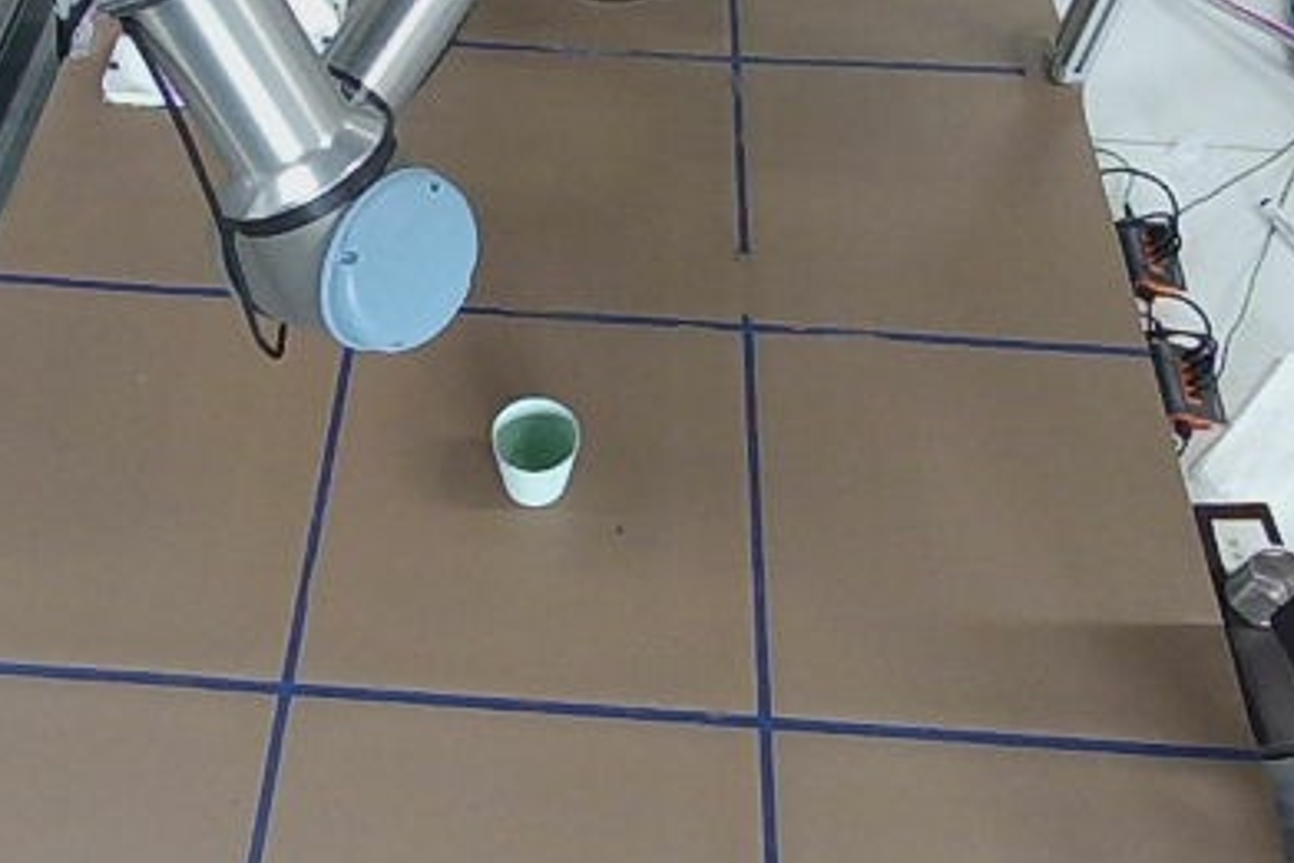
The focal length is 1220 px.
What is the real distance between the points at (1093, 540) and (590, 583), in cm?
45.7
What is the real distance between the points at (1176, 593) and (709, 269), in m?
0.525
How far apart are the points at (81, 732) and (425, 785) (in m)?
0.288
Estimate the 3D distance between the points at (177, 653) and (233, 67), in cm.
55.6
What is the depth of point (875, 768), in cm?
98.7
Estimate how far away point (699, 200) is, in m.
1.344
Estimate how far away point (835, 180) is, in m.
1.355
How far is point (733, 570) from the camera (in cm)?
108.7
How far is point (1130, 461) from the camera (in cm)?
115.1
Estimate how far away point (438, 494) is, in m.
1.131
